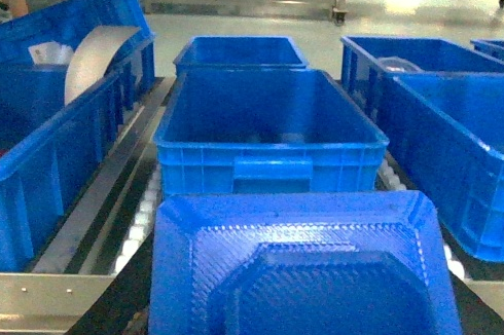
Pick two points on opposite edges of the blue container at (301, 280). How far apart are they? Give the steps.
Real size ≈ 4.5 cm
Edge pixels: (152, 280), (448, 280)
Size in pixels = 448 − 152 = 296 px
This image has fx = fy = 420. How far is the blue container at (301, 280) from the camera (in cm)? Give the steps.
Depth = focal length × real size / size in pixels = 420 × 4.5 / 296 = 6.4 cm
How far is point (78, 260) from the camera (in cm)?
56.9
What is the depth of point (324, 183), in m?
0.579
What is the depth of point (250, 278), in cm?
6.2
